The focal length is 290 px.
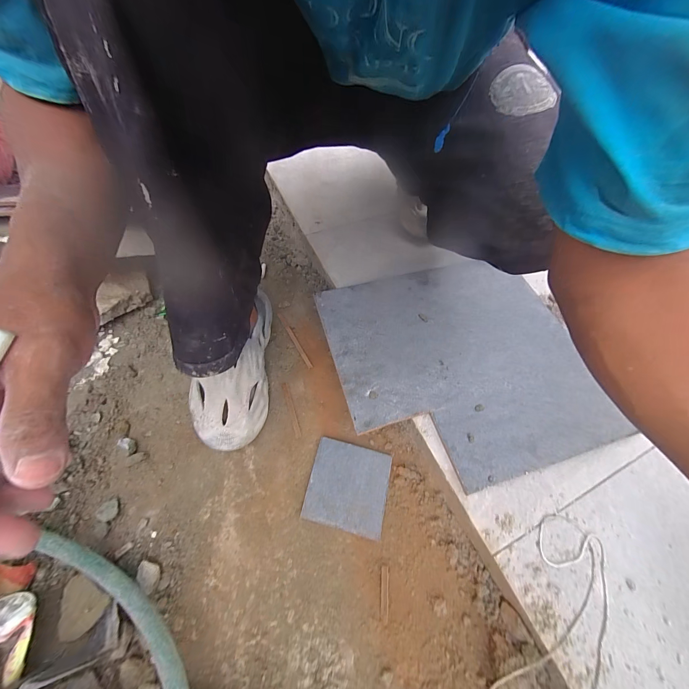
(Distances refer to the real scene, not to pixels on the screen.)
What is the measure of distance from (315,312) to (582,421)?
1.510 ft

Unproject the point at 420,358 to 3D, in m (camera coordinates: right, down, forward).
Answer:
(0.121, 0.022, 0.459)

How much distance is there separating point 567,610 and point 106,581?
501 millimetres

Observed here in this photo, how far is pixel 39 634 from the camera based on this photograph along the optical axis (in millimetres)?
310

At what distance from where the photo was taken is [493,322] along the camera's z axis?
49.6 cm

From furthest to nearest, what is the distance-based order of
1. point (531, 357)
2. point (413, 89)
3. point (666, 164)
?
point (531, 357) > point (413, 89) > point (666, 164)

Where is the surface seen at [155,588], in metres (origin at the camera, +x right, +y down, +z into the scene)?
(-0.224, 0.289, 0.343)

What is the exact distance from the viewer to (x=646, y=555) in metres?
0.34

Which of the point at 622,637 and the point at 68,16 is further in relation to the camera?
the point at 622,637

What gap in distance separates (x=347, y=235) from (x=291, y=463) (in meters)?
0.47

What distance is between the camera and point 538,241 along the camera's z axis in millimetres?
302

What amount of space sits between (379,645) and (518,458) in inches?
11.01

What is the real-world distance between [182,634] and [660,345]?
52.5 centimetres

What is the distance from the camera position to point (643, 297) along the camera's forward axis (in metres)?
0.19

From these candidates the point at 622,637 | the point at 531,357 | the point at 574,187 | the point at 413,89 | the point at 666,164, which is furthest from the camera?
the point at 531,357

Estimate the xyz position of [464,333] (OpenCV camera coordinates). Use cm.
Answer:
(20.0, -1.7, 48.1)

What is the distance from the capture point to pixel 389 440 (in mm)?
450

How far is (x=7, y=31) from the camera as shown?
18.7 cm

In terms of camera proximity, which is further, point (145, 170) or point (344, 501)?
point (344, 501)

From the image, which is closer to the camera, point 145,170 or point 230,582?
point 145,170

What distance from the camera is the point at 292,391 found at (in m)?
0.49

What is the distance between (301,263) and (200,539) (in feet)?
1.64

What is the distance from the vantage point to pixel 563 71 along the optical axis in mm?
156
